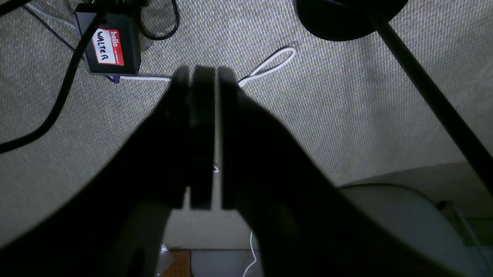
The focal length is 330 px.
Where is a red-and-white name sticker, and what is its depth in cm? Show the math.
Location: (108, 47)
Edge pixels: (105, 28), (110, 64)
Span in pixels = √((110 − 105)² + (64 − 28)²) = 36 px
True span ≈ 7.0 cm
Distance = focal length × true span ÷ span in pixels = 330 × 7.0 ÷ 36 = 64.2 cm
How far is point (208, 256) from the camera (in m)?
1.41
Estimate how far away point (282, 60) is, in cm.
72.0
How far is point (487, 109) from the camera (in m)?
0.85
